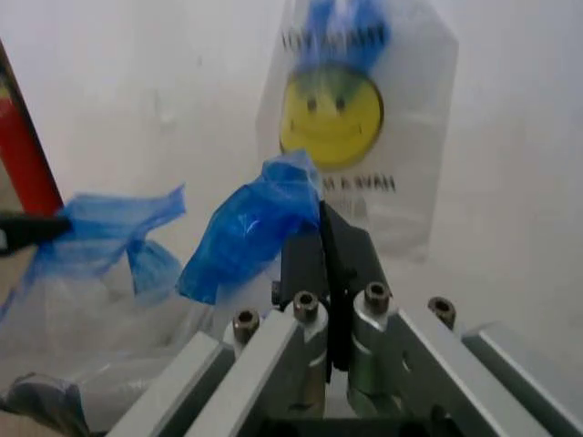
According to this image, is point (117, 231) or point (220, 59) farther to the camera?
point (220, 59)

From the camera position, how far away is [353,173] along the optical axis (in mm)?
447

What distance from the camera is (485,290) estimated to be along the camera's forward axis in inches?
17.59

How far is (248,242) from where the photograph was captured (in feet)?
0.42

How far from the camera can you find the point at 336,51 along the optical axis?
386 mm

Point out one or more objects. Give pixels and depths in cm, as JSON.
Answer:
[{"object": "crumpled blue wad", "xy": [250, 232], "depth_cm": 12.7}]

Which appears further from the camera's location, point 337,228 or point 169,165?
point 169,165

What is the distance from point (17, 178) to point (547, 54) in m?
1.07

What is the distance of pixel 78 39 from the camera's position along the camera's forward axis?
0.58 meters

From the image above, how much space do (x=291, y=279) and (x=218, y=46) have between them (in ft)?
1.50

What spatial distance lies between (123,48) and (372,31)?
45.8cm

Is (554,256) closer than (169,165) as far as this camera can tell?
Yes

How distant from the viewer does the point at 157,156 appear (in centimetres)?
61.1

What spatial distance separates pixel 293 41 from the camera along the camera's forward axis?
0.40 metres

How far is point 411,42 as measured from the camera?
0.37 metres

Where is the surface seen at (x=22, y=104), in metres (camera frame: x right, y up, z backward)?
(-0.655, 0.215, -0.719)

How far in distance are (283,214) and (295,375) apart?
0.186ft

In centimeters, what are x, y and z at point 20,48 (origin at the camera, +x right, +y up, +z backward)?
(-60.2, 29.0, -65.7)
